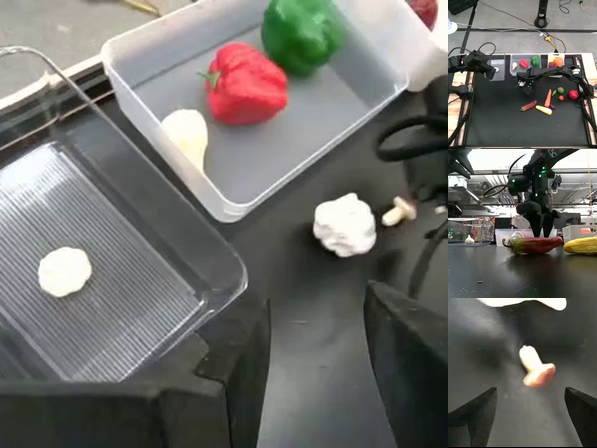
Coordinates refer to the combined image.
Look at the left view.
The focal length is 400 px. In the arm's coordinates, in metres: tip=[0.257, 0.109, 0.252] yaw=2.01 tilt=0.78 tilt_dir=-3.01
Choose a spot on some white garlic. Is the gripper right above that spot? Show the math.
White garlic: at (345, 227)
Where the gripper would land: (205, 361)
Offset right in the picture ≈ 0.113 m
Offset up in the picture ≈ 0.118 m
Picture right, in the arm's axes = (cos(yaw), sin(yaw)) = (cos(2.01), sin(2.01)) = (-0.425, 0.905)
Picture up, in the arm's axes = (-sin(yaw), cos(yaw)) = (-0.905, -0.425)
Move = offset right * picture right + offset up * picture up = 0.113 * (-0.425, 0.905) + 0.118 * (-0.905, -0.425) = (-0.155, 0.052) m
Goal = tip + move = (0.257, 0.109) + (-0.155, 0.052) = (0.102, 0.161) m
Length of the move = sqrt((-0.155)^2 + 0.052^2) = 0.163 m
Lined up (within 0.02 m)? 0.163 >= 0.02, so no
